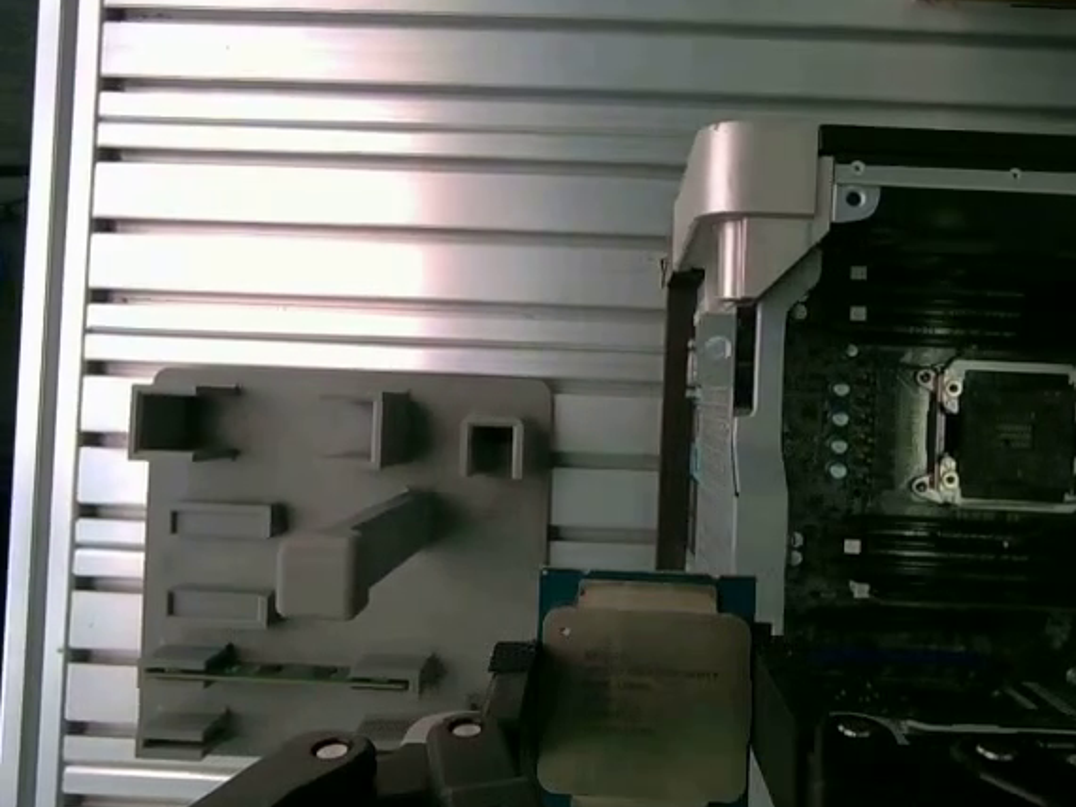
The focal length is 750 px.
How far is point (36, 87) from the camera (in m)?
0.41
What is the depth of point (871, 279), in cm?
37.7
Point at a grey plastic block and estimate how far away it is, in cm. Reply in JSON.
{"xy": [195, 521], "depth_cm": 39.4}
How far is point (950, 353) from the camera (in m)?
0.38
